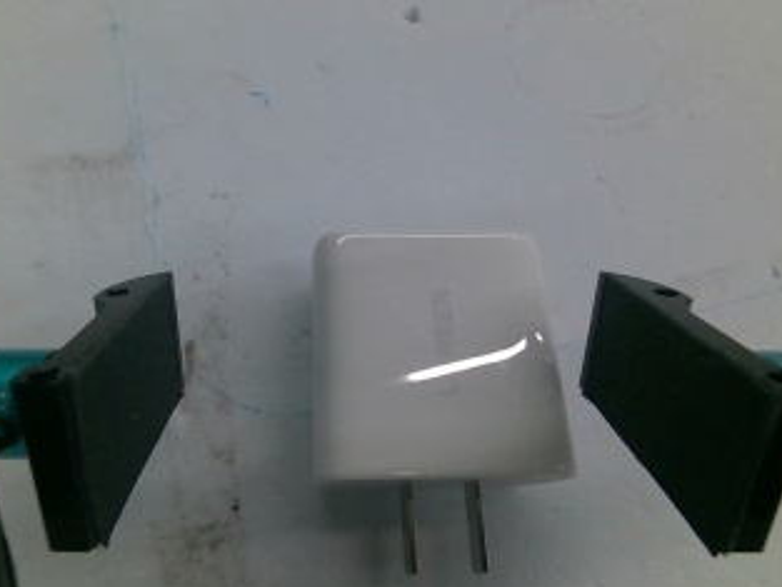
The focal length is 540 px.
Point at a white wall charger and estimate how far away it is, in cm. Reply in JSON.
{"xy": [438, 363], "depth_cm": 9.9}
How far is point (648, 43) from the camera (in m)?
0.173
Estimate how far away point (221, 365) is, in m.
0.125
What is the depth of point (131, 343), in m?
0.084
